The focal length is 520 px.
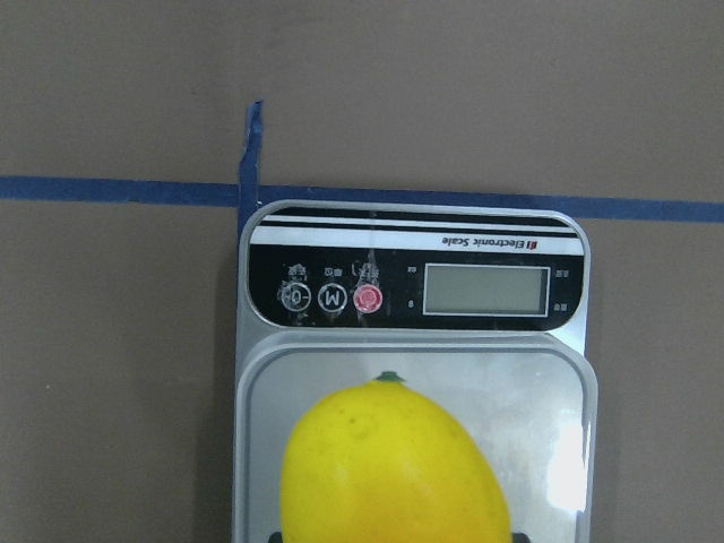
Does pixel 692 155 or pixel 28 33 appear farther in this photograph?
pixel 692 155

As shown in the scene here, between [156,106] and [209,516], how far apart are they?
0.18 meters

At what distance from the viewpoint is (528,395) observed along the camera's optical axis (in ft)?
0.69

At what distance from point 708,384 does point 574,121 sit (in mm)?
144

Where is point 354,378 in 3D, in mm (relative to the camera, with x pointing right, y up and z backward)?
(-3, -40, -203)

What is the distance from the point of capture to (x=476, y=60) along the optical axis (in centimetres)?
23.1

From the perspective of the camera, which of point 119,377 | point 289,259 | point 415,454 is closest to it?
point 415,454

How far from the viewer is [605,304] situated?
0.25 meters

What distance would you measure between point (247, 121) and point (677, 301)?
0.709 ft

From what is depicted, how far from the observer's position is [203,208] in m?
0.23

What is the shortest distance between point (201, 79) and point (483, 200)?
0.13 m

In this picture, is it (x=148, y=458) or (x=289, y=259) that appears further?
(x=148, y=458)

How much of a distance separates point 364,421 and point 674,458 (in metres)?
0.19

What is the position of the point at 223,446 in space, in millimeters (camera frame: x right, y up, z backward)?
(-61, -76, -231)

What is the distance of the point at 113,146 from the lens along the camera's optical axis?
8.68 inches

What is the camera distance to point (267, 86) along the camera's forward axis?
224 mm

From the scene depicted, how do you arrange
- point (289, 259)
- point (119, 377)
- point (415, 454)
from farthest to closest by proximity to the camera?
point (119, 377)
point (289, 259)
point (415, 454)

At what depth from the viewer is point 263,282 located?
0.664 feet

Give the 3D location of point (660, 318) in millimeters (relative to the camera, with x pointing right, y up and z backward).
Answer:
(142, -21, -250)

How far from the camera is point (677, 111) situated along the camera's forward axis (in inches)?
9.57

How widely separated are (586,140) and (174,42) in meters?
0.19

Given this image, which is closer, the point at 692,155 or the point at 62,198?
the point at 62,198

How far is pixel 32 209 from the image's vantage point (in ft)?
0.72
